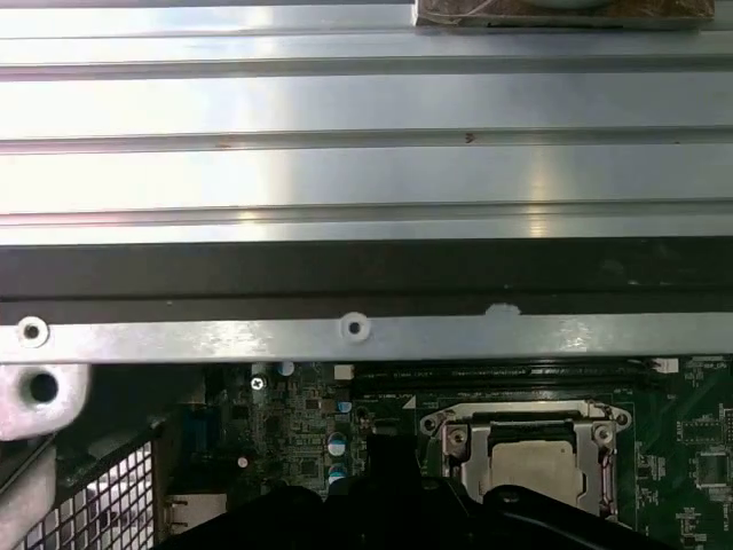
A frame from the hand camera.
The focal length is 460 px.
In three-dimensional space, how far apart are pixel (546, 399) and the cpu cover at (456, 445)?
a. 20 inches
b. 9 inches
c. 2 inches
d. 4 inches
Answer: c. 2 inches
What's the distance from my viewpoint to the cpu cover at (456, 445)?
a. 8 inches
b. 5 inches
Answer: a. 8 inches
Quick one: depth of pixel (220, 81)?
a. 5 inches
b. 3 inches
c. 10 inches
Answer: c. 10 inches
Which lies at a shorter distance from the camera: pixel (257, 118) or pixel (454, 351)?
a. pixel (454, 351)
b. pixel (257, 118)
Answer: a. pixel (454, 351)
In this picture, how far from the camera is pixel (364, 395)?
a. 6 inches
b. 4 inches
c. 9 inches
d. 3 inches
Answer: c. 9 inches
